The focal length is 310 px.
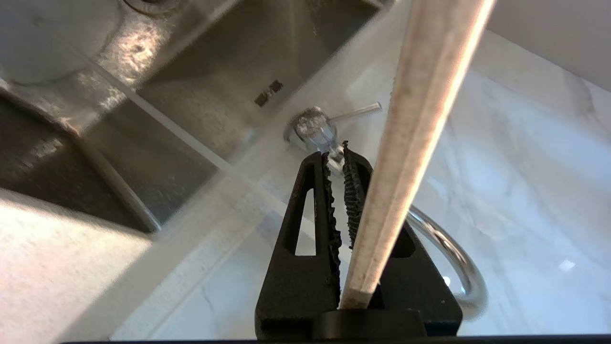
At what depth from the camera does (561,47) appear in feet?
1.751

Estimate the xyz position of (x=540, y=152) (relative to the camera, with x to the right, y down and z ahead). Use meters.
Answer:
(0.392, -0.033, 0.501)

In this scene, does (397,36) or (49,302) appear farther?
(397,36)

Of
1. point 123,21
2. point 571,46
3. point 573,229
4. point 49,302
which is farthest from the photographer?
point 571,46

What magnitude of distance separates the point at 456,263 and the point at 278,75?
356mm

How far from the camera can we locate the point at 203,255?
1.540 feet

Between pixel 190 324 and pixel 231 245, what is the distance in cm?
12.5

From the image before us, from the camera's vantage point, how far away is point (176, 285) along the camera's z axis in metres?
0.459

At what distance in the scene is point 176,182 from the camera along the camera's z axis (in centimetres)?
42.2

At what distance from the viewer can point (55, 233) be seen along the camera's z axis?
0.257m

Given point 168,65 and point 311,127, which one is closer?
point 311,127

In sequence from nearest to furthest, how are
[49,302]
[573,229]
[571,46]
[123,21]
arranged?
[49,302]
[123,21]
[573,229]
[571,46]

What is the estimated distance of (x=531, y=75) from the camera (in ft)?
1.823

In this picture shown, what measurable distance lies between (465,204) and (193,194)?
1.347 feet

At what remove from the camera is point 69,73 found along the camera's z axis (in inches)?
15.42

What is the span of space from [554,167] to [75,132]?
2.417 feet

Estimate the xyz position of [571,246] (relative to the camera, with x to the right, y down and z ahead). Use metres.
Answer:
(0.394, 0.110, 0.444)

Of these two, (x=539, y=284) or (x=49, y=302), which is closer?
(x=49, y=302)

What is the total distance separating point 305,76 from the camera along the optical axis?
1.532 feet

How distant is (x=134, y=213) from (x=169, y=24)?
0.922 feet

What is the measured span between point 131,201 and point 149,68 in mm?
207

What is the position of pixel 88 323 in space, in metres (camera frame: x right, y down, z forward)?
(-0.265, 0.185, 0.372)

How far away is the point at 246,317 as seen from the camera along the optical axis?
0.445m
